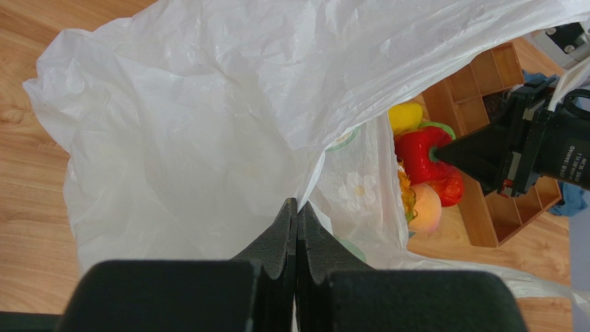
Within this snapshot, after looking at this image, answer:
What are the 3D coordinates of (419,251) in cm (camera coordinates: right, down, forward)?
(19.5, 13.5, 48.3)

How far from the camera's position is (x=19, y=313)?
0.858 feet

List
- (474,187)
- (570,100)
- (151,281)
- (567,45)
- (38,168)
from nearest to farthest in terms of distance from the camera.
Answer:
(151,281), (567,45), (570,100), (38,168), (474,187)

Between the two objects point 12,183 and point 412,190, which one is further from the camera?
point 412,190

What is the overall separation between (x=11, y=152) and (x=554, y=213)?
0.954 m

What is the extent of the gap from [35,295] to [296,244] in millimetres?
306

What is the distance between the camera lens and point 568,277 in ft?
2.243

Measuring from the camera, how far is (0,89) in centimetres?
27.5

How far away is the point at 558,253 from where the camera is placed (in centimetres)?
67.9

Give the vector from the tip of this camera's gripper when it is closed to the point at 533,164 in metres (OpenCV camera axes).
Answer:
(0.203, -0.023, 0.107)

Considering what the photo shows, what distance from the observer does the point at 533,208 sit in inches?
23.14

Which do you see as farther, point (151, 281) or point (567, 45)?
point (567, 45)

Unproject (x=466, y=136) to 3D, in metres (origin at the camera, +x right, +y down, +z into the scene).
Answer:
(0.179, -0.034, 0.318)

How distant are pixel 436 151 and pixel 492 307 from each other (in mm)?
366

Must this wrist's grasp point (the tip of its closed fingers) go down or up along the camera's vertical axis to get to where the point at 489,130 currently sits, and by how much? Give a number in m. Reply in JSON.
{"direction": "up", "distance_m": 0.057}

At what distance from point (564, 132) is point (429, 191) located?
0.175 m

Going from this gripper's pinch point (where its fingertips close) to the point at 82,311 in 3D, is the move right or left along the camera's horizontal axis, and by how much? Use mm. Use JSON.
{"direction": "left", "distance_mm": 22}

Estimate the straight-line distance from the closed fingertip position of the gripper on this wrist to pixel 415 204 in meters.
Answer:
0.281

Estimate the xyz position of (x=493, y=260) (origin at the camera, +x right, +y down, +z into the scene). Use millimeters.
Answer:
(373, 176, 568)

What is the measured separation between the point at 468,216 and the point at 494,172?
0.265m

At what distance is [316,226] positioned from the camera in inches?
4.27

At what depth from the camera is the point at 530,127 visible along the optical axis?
0.246 meters

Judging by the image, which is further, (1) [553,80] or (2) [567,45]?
(1) [553,80]

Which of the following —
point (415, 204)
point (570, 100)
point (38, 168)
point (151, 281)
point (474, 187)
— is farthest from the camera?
point (474, 187)

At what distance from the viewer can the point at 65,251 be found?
0.280 meters

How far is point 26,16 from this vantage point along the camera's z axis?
0.291 meters

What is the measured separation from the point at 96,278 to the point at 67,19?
0.387 m
